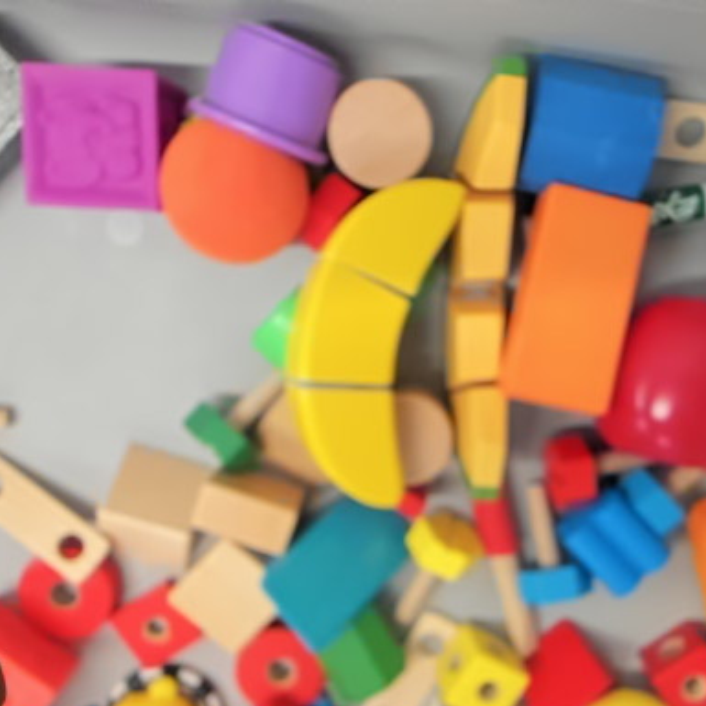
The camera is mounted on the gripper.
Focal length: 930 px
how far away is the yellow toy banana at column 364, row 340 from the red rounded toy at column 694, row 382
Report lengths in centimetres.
Approximately 13.9 cm
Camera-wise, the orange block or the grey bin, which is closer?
The orange block
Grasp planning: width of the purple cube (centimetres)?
Approximately 5.9 cm
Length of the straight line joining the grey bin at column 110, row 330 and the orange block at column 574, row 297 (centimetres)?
Approximately 22.4 cm
